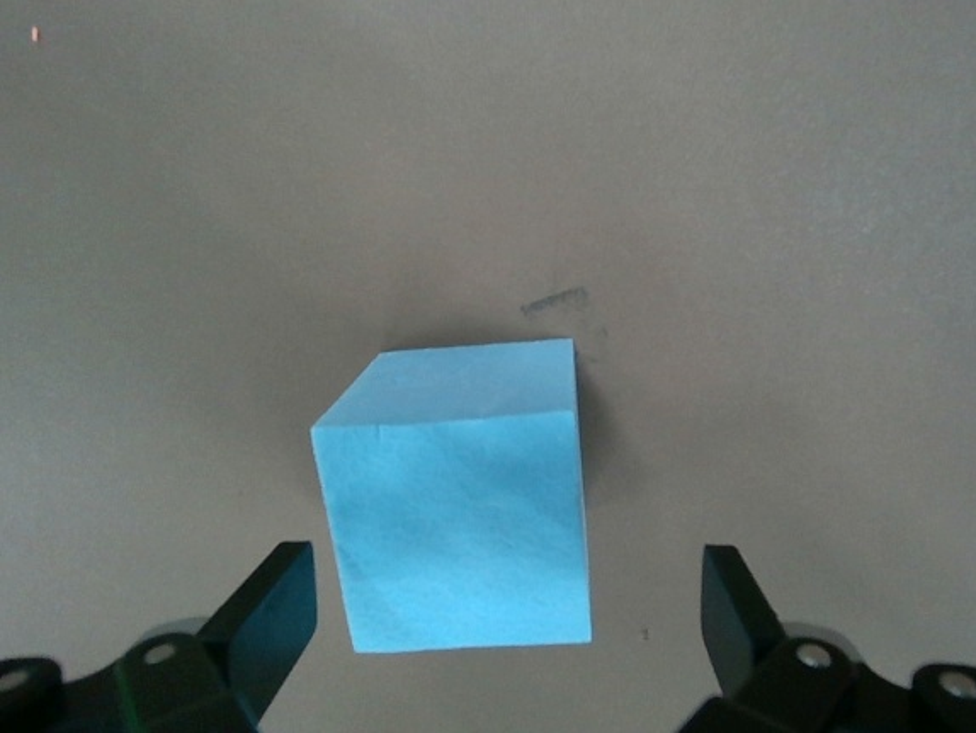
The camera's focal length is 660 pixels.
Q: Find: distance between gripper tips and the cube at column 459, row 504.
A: 3.3 cm
